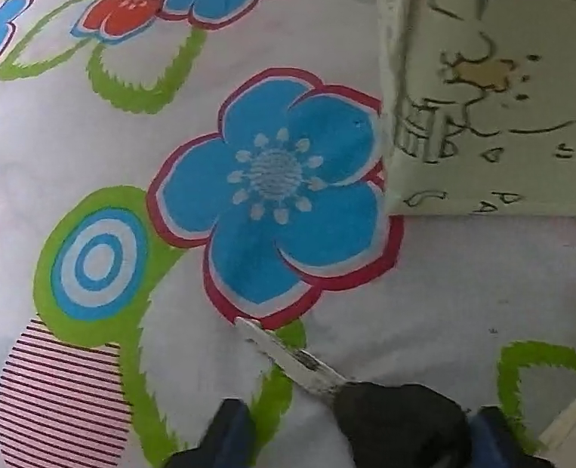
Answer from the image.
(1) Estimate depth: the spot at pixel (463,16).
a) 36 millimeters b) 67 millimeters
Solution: b
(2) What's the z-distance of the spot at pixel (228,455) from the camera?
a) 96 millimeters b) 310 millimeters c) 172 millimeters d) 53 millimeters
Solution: a
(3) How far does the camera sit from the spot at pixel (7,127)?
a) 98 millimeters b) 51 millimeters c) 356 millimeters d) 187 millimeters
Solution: d
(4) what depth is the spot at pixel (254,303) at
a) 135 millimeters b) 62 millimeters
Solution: a
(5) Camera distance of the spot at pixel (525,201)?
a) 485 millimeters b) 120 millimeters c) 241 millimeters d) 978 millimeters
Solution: b
